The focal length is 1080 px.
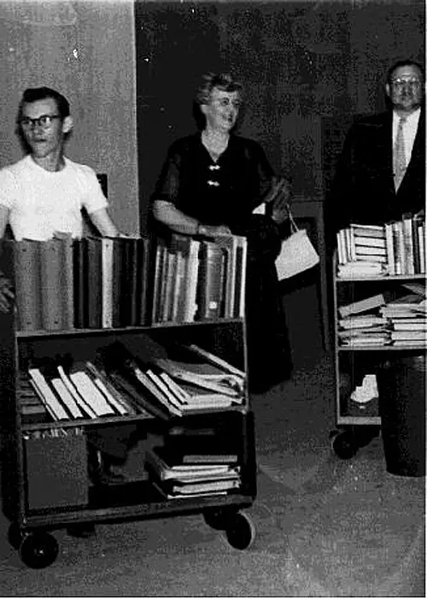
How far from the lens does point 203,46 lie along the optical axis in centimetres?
689

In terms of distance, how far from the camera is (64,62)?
6.06 metres

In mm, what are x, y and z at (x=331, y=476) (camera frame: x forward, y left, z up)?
(5039, -554, -828)

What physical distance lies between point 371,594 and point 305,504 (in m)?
1.04

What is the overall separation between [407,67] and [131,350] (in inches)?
75.0

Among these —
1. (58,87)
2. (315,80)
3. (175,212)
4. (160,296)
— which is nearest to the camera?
(160,296)

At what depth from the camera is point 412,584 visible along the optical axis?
3604 mm

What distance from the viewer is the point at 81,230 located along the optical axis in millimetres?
4277

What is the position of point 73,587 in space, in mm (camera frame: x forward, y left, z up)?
(3613, 469, -966)

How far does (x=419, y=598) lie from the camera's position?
3.14 m

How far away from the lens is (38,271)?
3721 millimetres

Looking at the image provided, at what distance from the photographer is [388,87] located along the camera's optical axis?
5.33 m

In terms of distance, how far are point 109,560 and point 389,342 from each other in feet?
6.69

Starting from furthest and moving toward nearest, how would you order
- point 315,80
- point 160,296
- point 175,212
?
point 315,80 → point 175,212 → point 160,296

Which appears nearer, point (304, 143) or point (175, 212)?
point (175, 212)

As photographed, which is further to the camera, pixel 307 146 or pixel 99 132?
pixel 307 146

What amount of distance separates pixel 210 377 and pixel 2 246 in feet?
2.92

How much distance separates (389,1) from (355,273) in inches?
105

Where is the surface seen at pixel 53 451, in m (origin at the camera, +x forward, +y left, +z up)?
(3.83, 0.57, -0.54)

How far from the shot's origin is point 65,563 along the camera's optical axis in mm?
3869

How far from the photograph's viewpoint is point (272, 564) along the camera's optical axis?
12.4 feet

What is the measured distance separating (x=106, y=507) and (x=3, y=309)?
0.80 meters
